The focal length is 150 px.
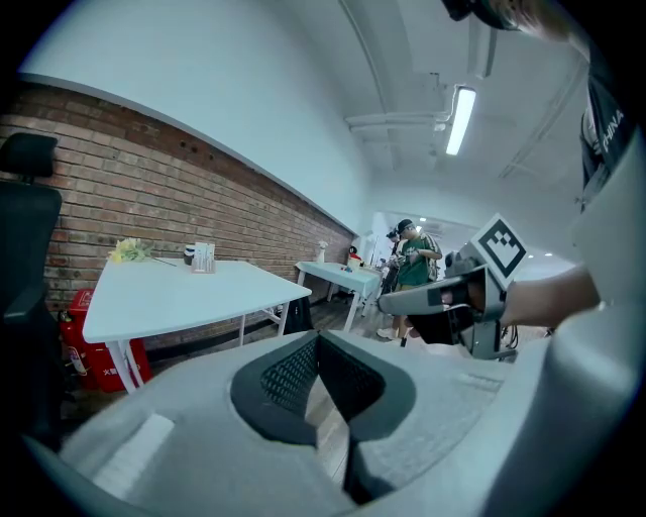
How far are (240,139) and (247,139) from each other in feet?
0.176

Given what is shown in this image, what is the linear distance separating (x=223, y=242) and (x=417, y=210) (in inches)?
134.18

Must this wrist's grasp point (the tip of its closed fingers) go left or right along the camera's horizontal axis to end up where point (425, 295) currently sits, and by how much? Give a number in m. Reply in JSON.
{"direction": "right", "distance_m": 0.104}

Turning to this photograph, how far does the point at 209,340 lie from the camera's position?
0.963 metres

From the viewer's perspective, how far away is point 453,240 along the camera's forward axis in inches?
132.40

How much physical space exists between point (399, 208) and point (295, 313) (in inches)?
115.68

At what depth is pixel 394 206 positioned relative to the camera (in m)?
3.056

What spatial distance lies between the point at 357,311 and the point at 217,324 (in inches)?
88.84

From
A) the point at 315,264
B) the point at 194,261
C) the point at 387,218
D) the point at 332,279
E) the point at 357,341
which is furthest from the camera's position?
the point at 387,218

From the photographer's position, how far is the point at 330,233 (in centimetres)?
235.5

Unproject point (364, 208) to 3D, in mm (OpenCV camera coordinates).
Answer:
(962, -1074, 3246)

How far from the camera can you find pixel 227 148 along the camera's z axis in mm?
707

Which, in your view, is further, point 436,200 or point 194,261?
point 436,200

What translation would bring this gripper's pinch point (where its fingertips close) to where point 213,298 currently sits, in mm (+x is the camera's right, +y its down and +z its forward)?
(-340, 76, 292)

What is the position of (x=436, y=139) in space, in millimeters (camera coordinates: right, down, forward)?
(1855, -1891, 1750)

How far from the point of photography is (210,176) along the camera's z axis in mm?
761

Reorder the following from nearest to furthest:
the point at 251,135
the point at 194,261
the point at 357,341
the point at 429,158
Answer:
the point at 357,341
the point at 194,261
the point at 251,135
the point at 429,158

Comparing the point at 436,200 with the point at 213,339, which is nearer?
the point at 213,339

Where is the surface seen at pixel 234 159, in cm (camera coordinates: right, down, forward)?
(-59.8, -67.1, 85.8)

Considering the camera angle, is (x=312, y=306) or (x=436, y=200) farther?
(x=436, y=200)

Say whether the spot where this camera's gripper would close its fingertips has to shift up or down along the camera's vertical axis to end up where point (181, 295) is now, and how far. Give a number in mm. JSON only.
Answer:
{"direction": "down", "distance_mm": 61}

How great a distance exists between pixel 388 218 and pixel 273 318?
4290 mm

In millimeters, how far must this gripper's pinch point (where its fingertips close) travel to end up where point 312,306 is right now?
2403

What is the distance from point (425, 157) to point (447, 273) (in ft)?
11.879

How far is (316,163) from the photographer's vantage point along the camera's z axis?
1.435 meters

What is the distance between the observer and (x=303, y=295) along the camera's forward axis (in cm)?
68.9

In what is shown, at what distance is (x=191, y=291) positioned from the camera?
0.392 metres
